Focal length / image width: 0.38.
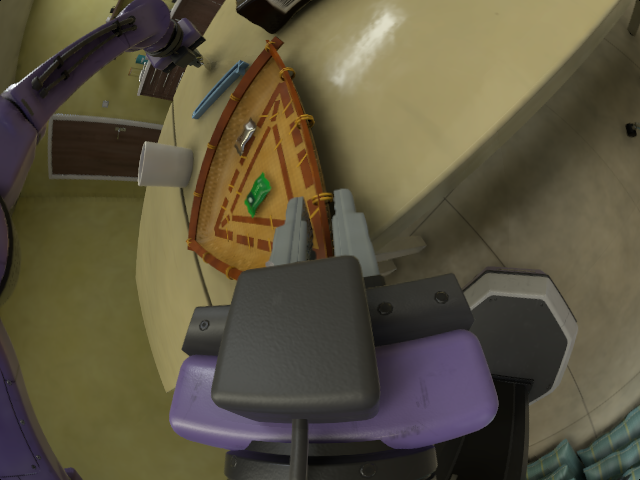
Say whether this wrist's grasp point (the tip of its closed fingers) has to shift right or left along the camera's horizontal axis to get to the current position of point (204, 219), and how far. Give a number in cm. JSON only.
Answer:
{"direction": "left", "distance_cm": 16.0}

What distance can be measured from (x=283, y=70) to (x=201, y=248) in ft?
0.750

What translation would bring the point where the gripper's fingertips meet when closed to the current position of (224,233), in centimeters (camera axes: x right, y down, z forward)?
(-12.1, 1.1, 12.7)

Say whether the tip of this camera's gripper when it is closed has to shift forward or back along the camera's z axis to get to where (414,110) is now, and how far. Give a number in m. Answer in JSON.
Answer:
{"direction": "back", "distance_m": 0.026}

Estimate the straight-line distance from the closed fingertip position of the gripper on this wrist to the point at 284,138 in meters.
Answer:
0.096

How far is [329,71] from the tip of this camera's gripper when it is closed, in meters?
0.129

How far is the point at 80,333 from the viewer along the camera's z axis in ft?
4.559

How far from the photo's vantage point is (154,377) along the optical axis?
166.7cm

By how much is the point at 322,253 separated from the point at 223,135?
7.72 inches

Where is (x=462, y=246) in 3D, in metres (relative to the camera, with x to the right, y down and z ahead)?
(0.541, 0.025, 0.804)

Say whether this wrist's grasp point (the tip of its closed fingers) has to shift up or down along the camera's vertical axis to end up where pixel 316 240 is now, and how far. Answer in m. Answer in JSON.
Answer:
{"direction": "down", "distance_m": 0.019}

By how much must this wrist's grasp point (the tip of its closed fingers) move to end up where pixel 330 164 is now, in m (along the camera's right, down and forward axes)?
(0.006, -0.039, 0.020)

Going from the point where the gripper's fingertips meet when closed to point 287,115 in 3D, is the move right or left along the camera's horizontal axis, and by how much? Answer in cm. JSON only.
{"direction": "left", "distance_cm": 3.2}

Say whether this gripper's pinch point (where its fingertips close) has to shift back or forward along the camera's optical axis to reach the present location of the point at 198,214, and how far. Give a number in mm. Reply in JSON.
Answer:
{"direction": "forward", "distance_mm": 141}

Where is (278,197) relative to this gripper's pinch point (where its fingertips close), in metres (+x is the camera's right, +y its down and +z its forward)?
(-0.039, -0.019, 0.056)

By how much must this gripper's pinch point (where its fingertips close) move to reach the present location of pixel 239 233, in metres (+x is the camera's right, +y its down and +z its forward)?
(-0.092, 0.012, 0.103)

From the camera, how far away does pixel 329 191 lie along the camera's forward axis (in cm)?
17.9

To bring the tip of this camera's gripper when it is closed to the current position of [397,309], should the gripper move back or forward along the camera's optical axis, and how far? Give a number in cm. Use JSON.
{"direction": "back", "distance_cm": 9.1}

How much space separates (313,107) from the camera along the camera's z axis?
18.7 centimetres

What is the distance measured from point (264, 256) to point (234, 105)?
174 millimetres
